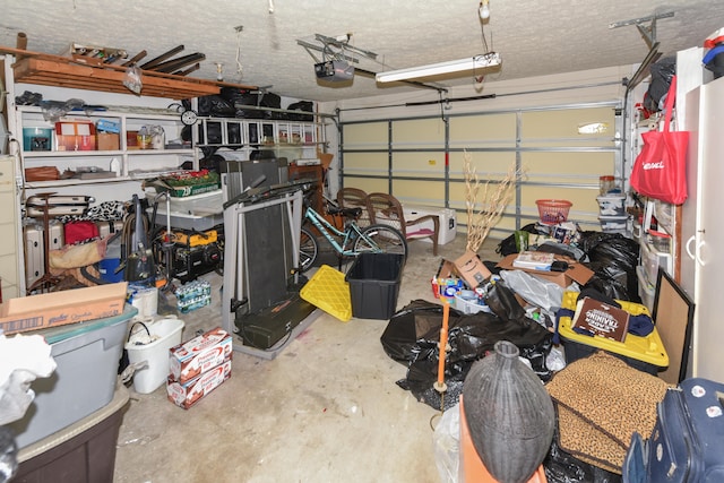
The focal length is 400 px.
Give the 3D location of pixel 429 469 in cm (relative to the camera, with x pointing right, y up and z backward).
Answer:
(31, -105, -182)

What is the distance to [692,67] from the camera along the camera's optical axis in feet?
7.29

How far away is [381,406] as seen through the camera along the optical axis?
2.28 m

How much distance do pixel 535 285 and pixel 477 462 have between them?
2.11 meters

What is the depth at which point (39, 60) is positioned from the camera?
3.48 m

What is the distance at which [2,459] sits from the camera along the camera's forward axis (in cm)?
105

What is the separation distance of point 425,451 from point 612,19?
11.5ft

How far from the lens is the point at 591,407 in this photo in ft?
5.41

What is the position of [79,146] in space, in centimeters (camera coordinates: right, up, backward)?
(-310, 104, -436)

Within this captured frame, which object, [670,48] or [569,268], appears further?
[670,48]

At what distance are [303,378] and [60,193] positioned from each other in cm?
396

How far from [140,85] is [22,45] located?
923 mm

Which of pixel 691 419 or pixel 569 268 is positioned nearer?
pixel 691 419

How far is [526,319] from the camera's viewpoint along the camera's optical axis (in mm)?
2695

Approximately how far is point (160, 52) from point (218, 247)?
2.01 meters

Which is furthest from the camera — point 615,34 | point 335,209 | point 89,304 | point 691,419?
point 335,209

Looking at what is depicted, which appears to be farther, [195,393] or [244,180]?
[244,180]

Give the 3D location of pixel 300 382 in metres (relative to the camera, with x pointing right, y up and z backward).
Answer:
(-0.39, -0.90, -2.53)

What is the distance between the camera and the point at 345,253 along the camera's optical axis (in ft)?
14.2

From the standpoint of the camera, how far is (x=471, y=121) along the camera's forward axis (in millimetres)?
6531

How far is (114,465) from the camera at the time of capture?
5.92 feet

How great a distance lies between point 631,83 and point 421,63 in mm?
2504

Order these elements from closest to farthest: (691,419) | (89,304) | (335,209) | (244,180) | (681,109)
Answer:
(691,419) → (89,304) → (681,109) → (244,180) → (335,209)
